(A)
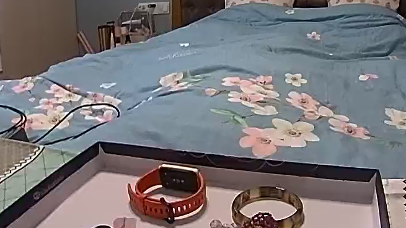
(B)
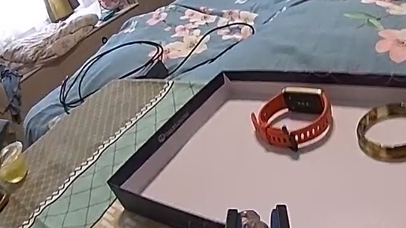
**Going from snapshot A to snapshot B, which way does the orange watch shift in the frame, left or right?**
Right.

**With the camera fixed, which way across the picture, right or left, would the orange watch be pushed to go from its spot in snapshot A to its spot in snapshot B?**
Right.

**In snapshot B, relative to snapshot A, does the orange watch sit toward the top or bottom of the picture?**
Top.

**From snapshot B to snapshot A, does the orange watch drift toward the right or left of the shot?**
Left.

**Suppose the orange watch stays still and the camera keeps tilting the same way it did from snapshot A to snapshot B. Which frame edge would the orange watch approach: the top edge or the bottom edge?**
The top edge.

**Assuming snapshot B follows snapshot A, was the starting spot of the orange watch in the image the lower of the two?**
Yes.

